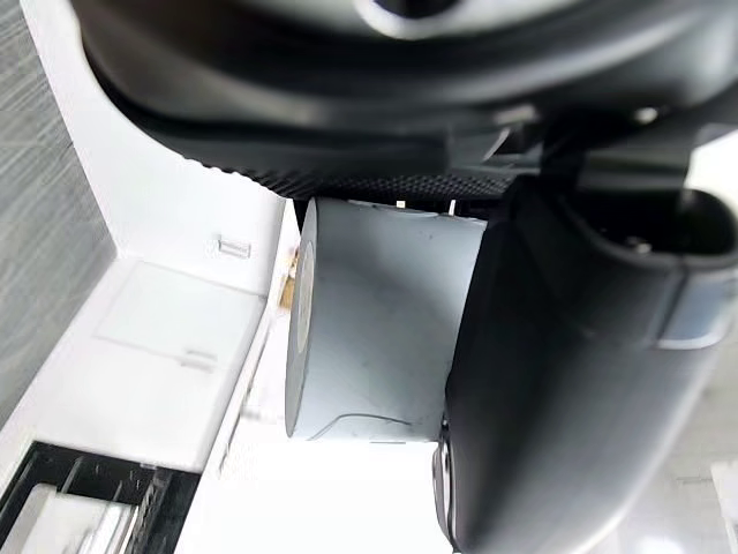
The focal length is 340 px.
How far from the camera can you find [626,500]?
0.172 feet

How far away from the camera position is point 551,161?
49 millimetres

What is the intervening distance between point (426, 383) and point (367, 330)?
1.9 cm

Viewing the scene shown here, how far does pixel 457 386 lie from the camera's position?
0.07 m

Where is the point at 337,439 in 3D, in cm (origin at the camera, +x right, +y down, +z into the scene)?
(-1.2, 3.5, 8.4)

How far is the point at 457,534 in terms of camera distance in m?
0.07

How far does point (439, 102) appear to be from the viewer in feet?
0.15

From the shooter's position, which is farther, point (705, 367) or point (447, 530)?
point (447, 530)

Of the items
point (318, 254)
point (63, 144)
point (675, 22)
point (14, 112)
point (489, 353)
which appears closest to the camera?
point (675, 22)

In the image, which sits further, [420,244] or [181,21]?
[420,244]

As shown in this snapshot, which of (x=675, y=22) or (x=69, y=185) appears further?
(x=69, y=185)

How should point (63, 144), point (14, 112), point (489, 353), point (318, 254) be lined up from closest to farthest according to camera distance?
point (489, 353)
point (318, 254)
point (14, 112)
point (63, 144)

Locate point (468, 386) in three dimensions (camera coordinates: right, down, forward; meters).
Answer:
(0.016, 0.017, 0.064)

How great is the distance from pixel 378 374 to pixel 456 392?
19 mm

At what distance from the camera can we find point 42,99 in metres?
1.04

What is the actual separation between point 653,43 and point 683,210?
20mm

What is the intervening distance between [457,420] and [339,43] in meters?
0.07

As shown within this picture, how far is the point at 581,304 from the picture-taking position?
4.1 centimetres

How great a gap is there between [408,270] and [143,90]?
0.185 feet

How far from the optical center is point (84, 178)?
4.358 ft

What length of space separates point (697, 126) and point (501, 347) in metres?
0.04

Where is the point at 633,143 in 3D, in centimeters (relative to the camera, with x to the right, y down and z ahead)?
(3.0, -1.8, 4.2)

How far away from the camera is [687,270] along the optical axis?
3.6 cm
